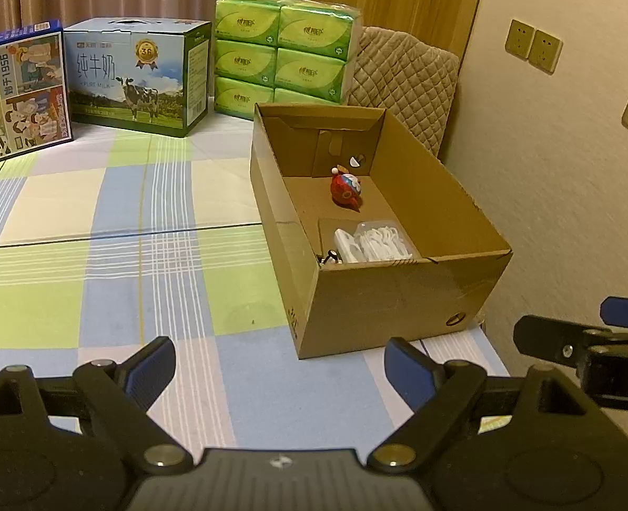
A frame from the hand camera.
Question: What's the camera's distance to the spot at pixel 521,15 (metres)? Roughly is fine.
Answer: Depth: 0.74 metres.

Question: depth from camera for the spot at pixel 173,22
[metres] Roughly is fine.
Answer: Somewhere near 0.58 metres.

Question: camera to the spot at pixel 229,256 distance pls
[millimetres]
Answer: 479 millimetres or so.

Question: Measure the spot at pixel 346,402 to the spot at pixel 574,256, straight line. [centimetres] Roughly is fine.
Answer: Roughly 70 centimetres.

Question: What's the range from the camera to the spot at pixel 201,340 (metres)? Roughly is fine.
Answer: I'd say 0.38 metres.

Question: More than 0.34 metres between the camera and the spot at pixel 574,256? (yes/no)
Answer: yes

